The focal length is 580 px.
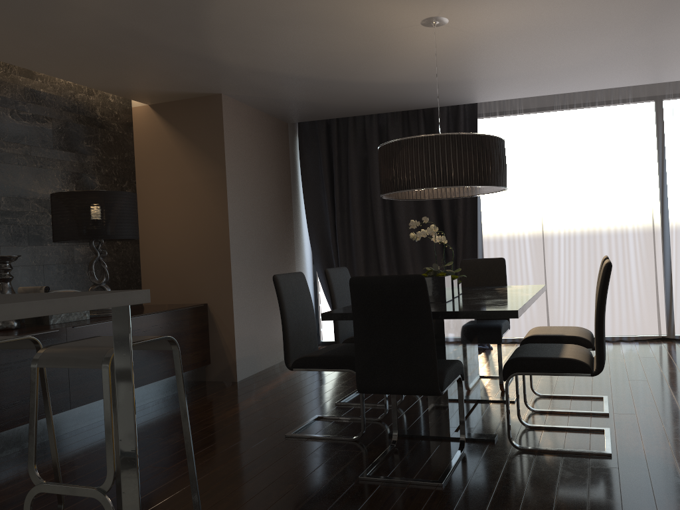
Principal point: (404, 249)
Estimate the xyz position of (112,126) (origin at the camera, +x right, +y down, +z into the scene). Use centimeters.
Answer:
(-256, -108, 512)

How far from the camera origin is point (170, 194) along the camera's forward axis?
5243 millimetres

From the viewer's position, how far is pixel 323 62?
4.38 m

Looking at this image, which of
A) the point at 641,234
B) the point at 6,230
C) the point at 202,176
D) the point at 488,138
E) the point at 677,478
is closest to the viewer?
the point at 677,478

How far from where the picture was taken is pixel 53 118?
15.0ft

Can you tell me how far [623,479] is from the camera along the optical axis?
8.55 ft

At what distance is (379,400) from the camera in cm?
418

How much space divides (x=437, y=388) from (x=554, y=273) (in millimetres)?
3829

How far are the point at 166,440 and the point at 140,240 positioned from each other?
7.93 ft

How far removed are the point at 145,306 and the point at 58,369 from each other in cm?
147

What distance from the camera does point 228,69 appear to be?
174 inches

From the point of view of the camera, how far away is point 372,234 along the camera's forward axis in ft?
21.1

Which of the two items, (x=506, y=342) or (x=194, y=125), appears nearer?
(x=194, y=125)

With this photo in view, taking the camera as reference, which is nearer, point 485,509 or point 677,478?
point 485,509

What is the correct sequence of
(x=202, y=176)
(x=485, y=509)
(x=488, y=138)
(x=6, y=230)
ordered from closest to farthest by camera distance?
(x=485, y=509) → (x=488, y=138) → (x=6, y=230) → (x=202, y=176)

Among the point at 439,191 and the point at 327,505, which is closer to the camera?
the point at 327,505

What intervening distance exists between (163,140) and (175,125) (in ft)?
0.61

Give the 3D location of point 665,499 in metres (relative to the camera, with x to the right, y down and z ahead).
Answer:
(1.07, 1.02, 2.40)

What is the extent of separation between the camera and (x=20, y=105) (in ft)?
14.2

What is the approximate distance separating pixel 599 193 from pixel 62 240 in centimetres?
491

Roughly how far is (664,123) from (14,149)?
18.9ft

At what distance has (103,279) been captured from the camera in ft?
14.8

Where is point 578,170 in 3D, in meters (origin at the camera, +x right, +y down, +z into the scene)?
(1.81, -0.81, 6.08)
